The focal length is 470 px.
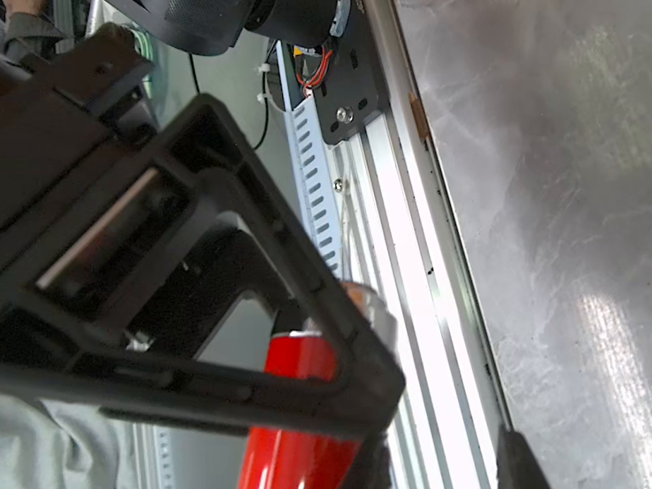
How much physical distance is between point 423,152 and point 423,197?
29 mm

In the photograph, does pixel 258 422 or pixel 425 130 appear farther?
pixel 425 130

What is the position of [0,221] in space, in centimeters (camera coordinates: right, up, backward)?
(-5.8, 0.5, -10.6)

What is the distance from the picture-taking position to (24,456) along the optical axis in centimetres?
89.5

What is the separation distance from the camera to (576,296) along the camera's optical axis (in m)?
0.229

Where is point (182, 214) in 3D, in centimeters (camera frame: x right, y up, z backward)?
(-3.0, 0.7, -11.9)

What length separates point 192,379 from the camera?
108mm

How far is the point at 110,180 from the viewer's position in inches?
4.35

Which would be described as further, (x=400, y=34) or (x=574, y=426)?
(x=400, y=34)

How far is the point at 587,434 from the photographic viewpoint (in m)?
0.229

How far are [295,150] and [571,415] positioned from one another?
11.51 inches

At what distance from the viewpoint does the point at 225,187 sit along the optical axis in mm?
122

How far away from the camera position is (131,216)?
0.376ft

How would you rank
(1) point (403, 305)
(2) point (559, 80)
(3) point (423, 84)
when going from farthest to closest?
(1) point (403, 305) > (3) point (423, 84) > (2) point (559, 80)

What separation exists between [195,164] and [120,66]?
2.6cm

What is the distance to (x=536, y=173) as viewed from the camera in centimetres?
24.3

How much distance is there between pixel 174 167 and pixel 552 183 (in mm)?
196

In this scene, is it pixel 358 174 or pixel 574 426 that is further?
pixel 358 174

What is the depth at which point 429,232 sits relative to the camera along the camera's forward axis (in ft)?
1.018

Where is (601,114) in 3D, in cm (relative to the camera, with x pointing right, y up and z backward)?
(13.9, 6.1, -21.1)

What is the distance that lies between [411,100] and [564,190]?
13.0cm

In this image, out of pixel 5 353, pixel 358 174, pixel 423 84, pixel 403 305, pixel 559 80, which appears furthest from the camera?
pixel 358 174
